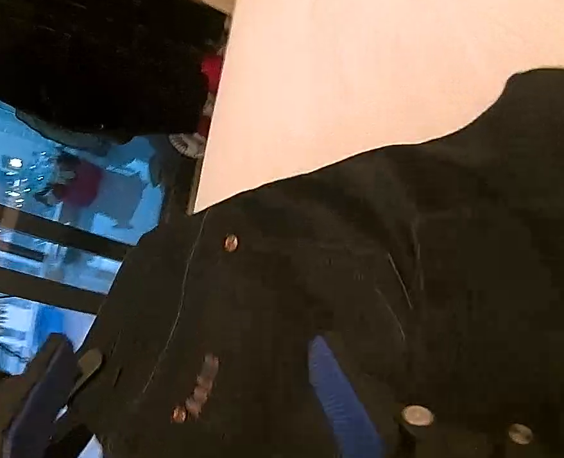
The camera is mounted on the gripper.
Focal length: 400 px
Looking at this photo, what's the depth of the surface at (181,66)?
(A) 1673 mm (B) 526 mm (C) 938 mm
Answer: C
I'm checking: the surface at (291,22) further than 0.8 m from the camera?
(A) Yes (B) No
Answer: B
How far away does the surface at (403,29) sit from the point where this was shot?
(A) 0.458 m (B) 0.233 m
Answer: B
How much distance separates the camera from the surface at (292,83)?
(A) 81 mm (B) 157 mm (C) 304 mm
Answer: C
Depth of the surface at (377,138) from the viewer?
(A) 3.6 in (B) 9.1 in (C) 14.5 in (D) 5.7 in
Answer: B
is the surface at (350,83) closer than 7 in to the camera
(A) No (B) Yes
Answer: A
